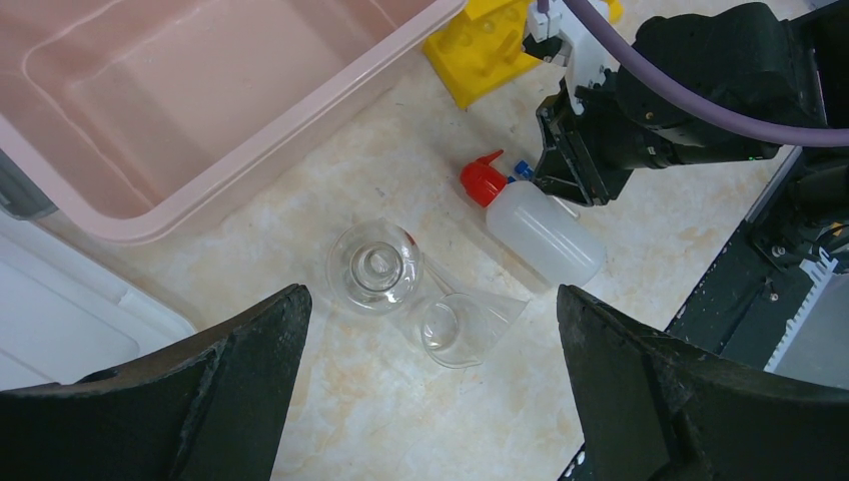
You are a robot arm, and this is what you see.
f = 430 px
> Which direction, right or left, in the camera's frame, would you tell someone to slide the white squeeze bottle at (532, 224) so it sits level with the gripper side to side?
Left.
> If a perception system reported the white squeeze bottle at (532, 224)'s side relative to the gripper in the camera view without error, which side would it report, left or right?
Right.
